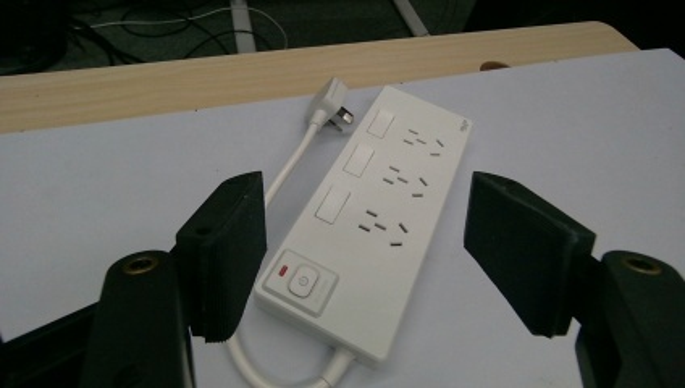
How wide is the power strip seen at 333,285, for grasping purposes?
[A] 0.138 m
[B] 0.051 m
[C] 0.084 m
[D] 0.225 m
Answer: [C]
